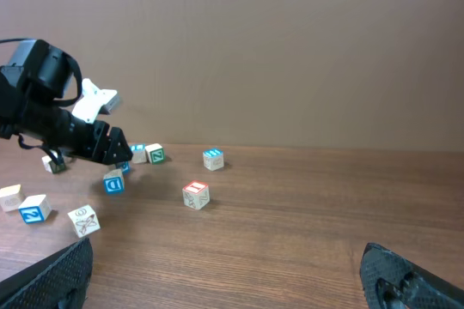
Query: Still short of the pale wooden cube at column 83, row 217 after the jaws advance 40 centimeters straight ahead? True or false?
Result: false
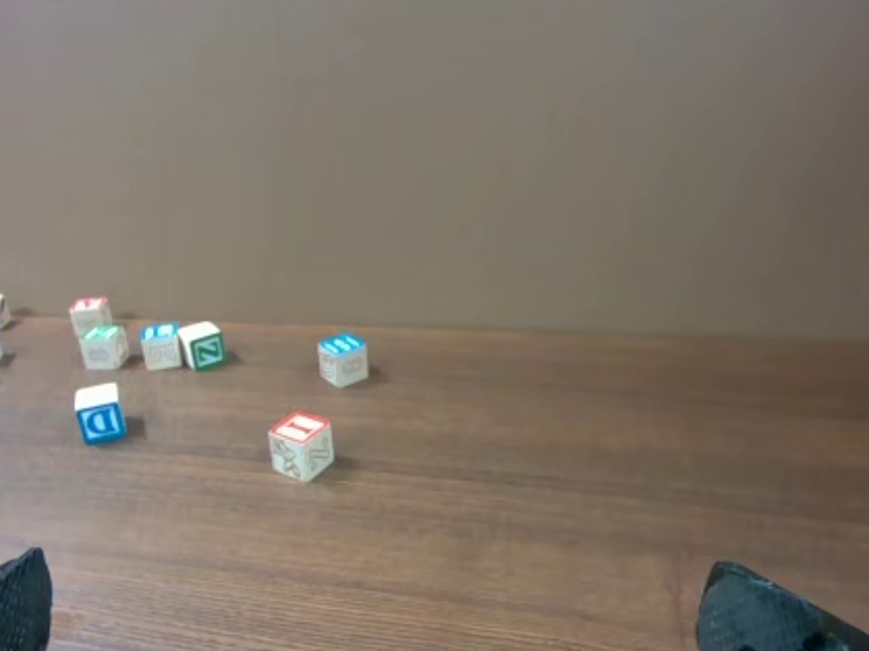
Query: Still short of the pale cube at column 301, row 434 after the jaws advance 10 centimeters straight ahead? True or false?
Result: true
